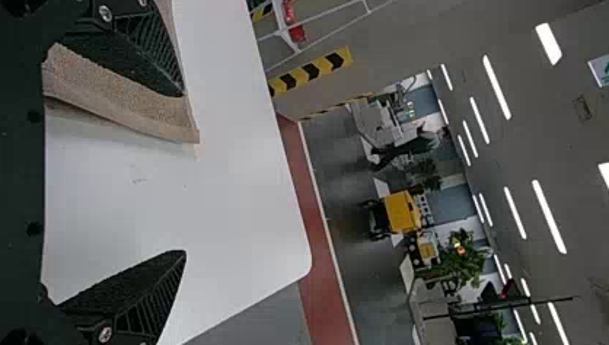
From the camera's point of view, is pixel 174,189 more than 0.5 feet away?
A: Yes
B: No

A

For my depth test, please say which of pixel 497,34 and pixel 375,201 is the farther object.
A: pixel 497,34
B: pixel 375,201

B

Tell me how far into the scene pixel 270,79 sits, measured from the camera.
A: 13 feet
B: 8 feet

B

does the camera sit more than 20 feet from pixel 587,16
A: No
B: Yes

A

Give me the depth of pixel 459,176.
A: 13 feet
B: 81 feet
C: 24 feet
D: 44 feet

D

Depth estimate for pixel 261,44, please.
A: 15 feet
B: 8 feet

B

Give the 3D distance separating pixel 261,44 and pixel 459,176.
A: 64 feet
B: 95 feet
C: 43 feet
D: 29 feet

C

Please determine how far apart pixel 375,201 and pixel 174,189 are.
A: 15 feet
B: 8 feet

A

